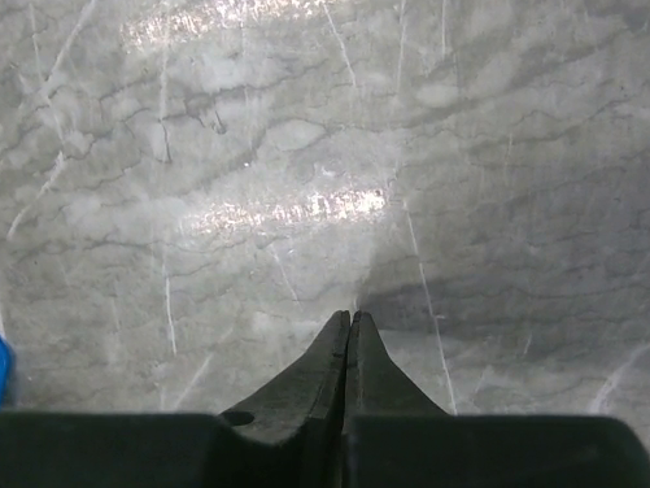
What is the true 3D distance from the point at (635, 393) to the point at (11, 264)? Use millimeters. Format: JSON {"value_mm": 215}
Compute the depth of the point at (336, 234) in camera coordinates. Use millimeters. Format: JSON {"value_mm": 148}
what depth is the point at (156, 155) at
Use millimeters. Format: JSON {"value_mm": 157}
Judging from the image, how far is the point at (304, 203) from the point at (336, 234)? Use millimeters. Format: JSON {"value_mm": 13}
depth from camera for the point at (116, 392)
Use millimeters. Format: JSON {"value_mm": 207}
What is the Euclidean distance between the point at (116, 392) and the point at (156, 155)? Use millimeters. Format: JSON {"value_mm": 105}
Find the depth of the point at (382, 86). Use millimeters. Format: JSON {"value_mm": 128}
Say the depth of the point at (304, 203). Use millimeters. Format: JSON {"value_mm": 147}
